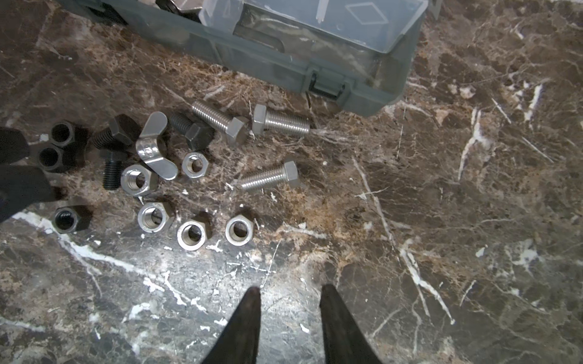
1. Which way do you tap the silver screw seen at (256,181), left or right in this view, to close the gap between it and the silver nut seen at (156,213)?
left
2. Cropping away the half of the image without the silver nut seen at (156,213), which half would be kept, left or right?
left
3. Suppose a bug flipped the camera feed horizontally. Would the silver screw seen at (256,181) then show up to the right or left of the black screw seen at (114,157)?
left
